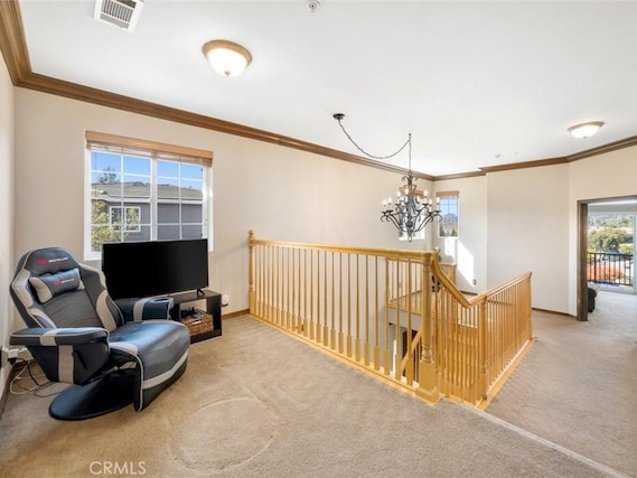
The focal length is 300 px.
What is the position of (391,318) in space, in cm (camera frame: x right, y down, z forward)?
(150, 162, 604)

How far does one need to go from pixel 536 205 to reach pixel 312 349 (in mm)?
5142

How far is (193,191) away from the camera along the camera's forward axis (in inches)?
147

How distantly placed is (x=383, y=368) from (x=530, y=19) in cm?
267

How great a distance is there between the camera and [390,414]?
1.92 metres

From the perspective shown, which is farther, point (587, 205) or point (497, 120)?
point (587, 205)

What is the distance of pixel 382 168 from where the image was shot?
6082 millimetres

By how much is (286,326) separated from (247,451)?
1.83 m

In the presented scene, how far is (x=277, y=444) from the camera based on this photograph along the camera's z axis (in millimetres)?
1697

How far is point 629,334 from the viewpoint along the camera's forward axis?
4.27m

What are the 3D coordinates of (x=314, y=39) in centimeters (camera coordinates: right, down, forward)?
(-3, -141, 211)

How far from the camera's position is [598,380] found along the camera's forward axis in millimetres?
3073

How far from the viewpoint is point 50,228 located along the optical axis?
2829mm

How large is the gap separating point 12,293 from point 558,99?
476cm

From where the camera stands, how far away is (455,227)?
7051mm

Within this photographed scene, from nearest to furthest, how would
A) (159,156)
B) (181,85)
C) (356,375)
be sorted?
(356,375)
(181,85)
(159,156)

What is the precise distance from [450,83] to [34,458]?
387cm

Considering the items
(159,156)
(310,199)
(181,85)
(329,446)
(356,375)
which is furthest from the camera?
(310,199)

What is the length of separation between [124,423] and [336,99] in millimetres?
3145

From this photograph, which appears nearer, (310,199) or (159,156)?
(159,156)

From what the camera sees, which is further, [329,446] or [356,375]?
[356,375]

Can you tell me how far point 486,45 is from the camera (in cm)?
210

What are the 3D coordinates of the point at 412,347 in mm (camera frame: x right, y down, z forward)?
(724, 828, 2246)
